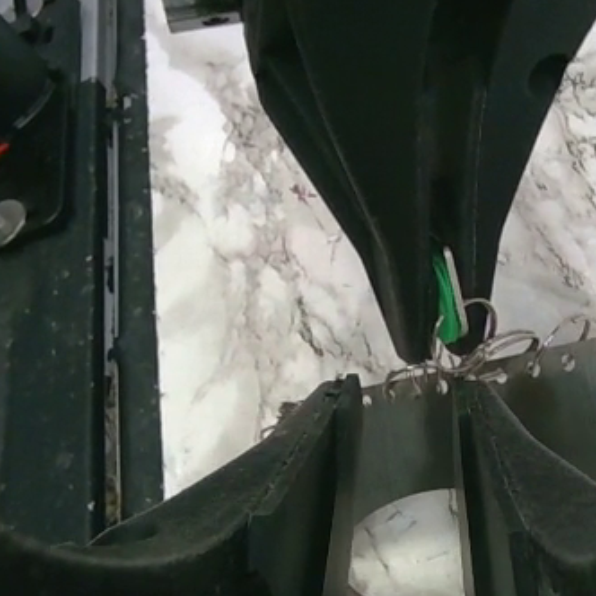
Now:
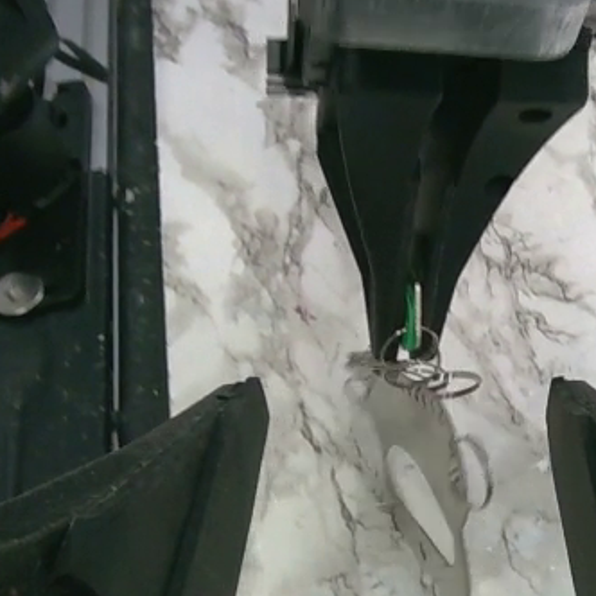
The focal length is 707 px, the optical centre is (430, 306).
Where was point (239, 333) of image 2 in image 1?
[230, 227]
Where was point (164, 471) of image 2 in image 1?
on the gripper
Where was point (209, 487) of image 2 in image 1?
on the gripper
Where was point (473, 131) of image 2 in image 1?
moved
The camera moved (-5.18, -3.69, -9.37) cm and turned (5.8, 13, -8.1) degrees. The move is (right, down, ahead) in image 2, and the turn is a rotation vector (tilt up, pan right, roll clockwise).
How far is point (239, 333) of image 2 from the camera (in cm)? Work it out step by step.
Match in image 1: (230, 227)
Lens distortion: small
With the camera's turn undone = (230, 227) rotated by (-5.8, -13, 8.1) degrees = (54, 253)
Disparity in x = 54 - 239 = -185 px
Pixels from centre = 54 - 430 = -376 px
Depth = (focal length · move right - pixels from centre · move ahead) / disparity = (707 · (-5.18) - (-376) · (-9.37)) / (-185) = (-3662.26 - 3523.12) / (-185) = -7185.38 / (-185) = 38.8 cm
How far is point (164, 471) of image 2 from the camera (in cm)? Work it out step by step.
Match in image 1: it moves with the camera, so can't triangulate
Depth ≈ 9.6 cm
